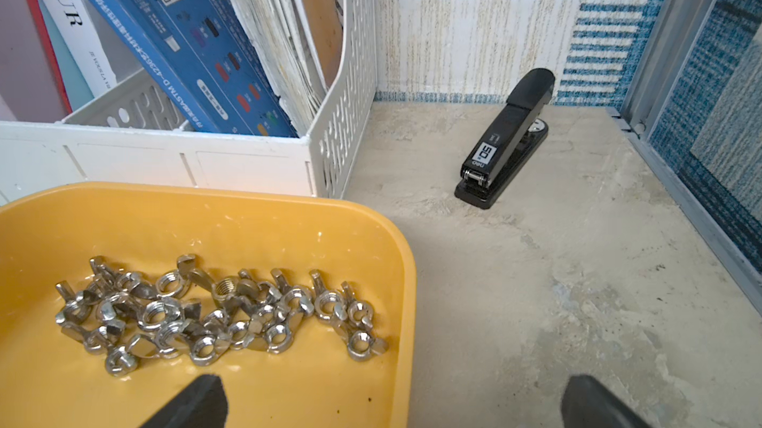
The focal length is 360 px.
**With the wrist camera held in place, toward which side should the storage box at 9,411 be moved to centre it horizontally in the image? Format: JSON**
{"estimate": "right"}

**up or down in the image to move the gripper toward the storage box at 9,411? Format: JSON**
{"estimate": "down"}

